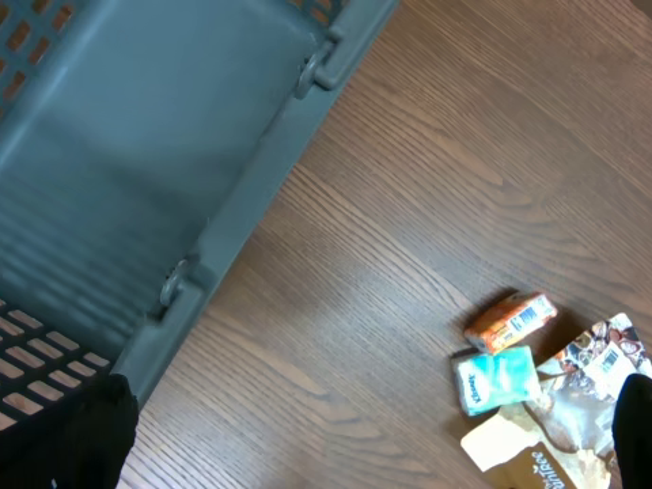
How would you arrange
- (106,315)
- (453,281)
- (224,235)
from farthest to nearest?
(453,281)
(106,315)
(224,235)

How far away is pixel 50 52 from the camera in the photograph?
40.5cm

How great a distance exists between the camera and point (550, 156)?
457 mm

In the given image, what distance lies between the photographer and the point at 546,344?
44.7 cm

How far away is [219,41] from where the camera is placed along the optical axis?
1.400 ft

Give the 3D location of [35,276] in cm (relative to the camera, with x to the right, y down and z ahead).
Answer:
(-26.0, 2.9, 41.0)

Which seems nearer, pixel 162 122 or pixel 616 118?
pixel 162 122

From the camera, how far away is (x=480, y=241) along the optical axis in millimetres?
450

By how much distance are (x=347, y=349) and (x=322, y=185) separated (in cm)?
16.7

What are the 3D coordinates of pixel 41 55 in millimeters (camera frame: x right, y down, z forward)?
(-248, -166, 399)

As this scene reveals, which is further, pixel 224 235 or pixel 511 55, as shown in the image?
pixel 511 55

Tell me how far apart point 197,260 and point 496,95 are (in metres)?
0.40

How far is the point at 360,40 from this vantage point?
174 millimetres

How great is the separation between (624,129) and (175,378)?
53.8 centimetres

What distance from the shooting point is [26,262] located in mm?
410

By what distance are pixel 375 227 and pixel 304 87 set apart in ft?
0.93

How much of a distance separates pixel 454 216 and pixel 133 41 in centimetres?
35.3

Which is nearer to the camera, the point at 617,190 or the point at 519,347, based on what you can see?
the point at 519,347

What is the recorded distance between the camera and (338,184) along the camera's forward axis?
0.45 meters

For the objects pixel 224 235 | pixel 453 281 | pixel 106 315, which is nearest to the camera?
pixel 224 235

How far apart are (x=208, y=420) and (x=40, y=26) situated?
0.38 metres

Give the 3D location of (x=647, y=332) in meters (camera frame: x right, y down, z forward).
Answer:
(0.347, 0.095, 0.451)

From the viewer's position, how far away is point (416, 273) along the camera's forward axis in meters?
0.45
